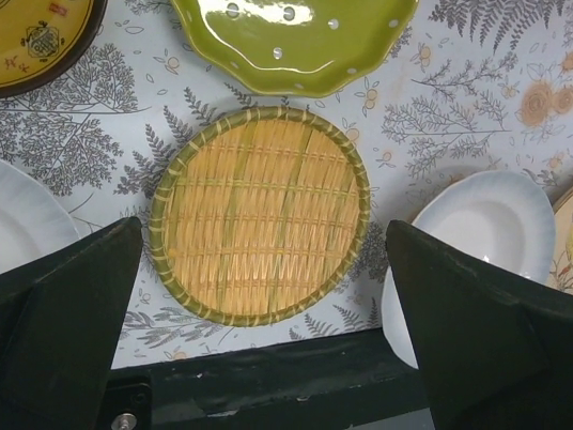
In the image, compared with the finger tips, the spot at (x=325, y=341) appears lower.
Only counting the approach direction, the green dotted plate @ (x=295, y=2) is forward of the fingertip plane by 20.2 centimeters.
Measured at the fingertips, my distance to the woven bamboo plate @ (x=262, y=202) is 18.1 centimeters.
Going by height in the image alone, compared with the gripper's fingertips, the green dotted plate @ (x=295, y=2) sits higher.
